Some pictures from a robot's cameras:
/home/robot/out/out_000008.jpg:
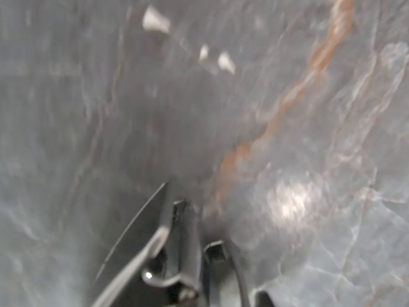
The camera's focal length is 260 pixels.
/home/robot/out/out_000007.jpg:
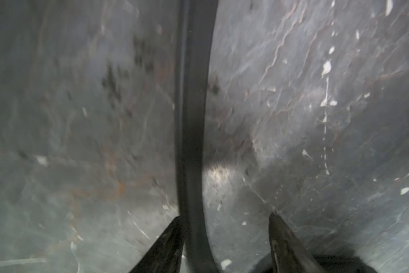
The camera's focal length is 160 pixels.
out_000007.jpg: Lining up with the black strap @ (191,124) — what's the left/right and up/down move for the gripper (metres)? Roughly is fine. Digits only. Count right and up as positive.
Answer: -0.02, +0.06
